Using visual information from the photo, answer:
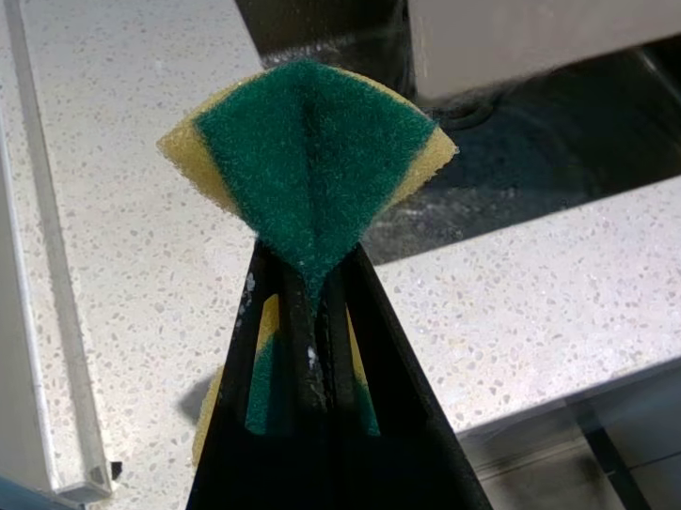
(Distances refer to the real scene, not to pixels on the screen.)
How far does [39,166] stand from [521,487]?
38.89 inches

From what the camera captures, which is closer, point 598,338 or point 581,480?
point 598,338

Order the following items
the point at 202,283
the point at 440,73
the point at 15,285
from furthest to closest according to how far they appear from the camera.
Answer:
the point at 440,73 > the point at 202,283 > the point at 15,285

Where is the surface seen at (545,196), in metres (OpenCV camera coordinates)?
(0.203, -0.059, 0.658)

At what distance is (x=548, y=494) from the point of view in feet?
3.526

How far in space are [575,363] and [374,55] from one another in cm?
50.0

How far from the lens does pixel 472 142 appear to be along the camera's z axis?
690 millimetres

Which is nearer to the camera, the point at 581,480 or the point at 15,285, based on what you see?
the point at 15,285

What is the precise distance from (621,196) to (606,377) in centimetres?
11.9

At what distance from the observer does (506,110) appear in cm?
72.4

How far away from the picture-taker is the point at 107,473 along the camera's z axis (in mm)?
280

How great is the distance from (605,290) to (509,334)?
0.065 meters

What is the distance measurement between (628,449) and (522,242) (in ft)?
2.455

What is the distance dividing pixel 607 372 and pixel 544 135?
0.420 metres

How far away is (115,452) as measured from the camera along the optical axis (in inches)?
11.42

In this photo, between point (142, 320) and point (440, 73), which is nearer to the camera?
point (142, 320)

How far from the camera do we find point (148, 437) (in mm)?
296

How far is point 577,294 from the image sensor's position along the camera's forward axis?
0.367m

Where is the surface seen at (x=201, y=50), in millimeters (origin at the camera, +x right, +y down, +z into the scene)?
(-100, -147, 432)

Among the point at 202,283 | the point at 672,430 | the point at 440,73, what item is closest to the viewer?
the point at 202,283

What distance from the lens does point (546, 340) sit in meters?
0.352

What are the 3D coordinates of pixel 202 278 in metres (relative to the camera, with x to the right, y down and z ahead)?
(-0.080, 0.013, 0.344)

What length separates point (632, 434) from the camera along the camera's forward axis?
0.964m
